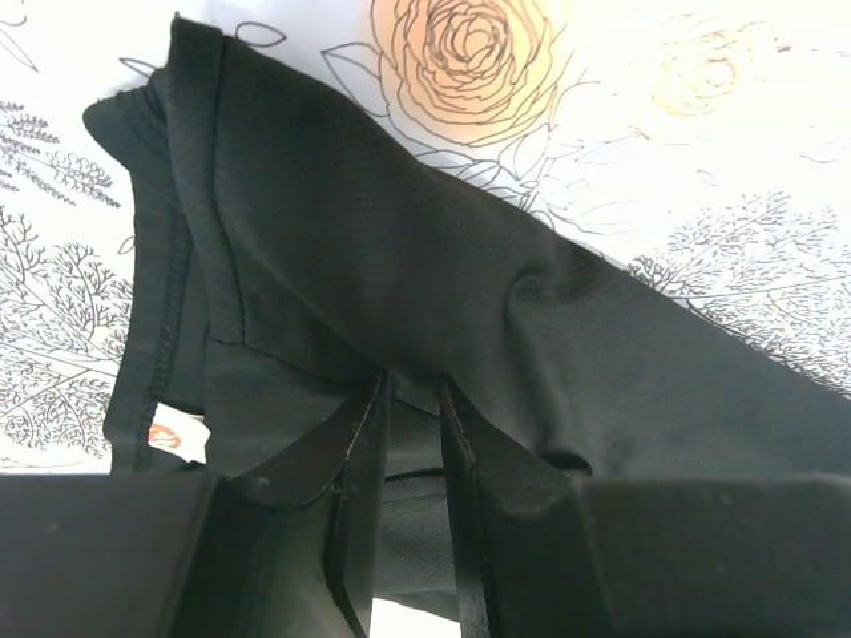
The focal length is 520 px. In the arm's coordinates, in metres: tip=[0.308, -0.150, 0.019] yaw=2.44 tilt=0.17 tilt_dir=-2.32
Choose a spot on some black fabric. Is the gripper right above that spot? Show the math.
Black fabric: pixel (309, 259)
Spot straight below the gripper: (410, 386)
Error right in the picture ≈ -0.023 m
Error up in the picture ≈ 0.046 m
Picture right, in the arm's axes = (cos(yaw), sin(yaw)) = (cos(2.44), sin(2.44)) = (-0.764, 0.645)
Picture up, in the arm's axes = (-sin(yaw), cos(yaw)) = (-0.645, -0.764)
Move = error right * picture right + error up * picture up = -0.023 * (-0.764, 0.645) + 0.046 * (-0.645, -0.764) = (-0.012, -0.050) m
Goal = tip + move = (0.308, -0.150) + (-0.012, -0.050) = (0.296, -0.200) m
Length of the move = sqrt((-0.012)^2 + (-0.050)^2) = 0.051 m
Lined up (within 0.02 m)? 0.051 >= 0.02, so no
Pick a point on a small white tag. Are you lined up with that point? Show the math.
Small white tag: pixel (178, 432)
Spot straight below the gripper: (410, 386)
Error right in the picture ≈ -0.072 m
Error up in the picture ≈ -0.019 m
Picture right, in the arm's axes = (cos(yaw), sin(yaw)) = (cos(2.44), sin(2.44)) = (-0.764, 0.645)
Picture up, in the arm's axes = (-sin(yaw), cos(yaw)) = (-0.645, -0.764)
Move = error right * picture right + error up * picture up = -0.072 * (-0.764, 0.645) + (-0.019) * (-0.645, -0.764) = (0.067, -0.032) m
Goal = tip + move = (0.308, -0.150) + (0.067, -0.032) = (0.375, -0.182) m
Length of the move = sqrt(0.067^2 + (-0.032)^2) = 0.074 m
Lined up (within 0.02 m)? 0.074 >= 0.02, so no
